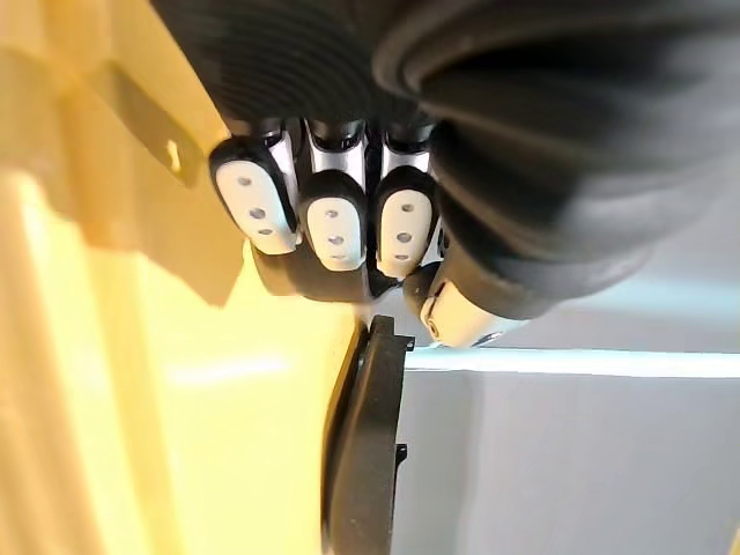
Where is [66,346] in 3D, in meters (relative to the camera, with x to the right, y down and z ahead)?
(-0.070, 0.013, 0.078)

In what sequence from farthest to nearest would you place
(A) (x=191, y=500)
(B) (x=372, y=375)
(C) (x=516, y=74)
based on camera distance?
(B) (x=372, y=375)
(A) (x=191, y=500)
(C) (x=516, y=74)

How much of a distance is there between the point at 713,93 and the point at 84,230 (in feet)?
0.36

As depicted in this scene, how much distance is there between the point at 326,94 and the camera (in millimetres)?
69

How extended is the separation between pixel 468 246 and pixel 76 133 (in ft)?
0.28

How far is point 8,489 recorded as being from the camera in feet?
0.26

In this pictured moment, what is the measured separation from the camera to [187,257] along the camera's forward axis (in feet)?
0.33

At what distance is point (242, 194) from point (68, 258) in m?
0.04

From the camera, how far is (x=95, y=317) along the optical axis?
0.267 ft

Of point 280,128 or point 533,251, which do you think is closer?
point 533,251

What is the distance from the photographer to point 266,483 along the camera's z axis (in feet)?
0.60

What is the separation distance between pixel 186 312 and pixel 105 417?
1.28 inches

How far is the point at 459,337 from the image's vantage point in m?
0.10

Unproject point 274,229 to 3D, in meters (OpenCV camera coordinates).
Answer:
(-0.032, -0.017, 0.105)

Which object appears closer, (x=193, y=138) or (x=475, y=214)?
(x=475, y=214)

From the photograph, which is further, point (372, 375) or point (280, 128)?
point (372, 375)

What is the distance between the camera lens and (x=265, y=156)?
0.09 meters

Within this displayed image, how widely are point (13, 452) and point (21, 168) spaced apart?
2.44 inches

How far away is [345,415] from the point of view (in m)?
0.29

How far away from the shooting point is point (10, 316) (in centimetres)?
7.1

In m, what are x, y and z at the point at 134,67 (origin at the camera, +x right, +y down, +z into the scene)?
(-0.058, -0.052, 0.082)

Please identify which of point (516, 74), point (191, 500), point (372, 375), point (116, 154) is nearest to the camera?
point (516, 74)
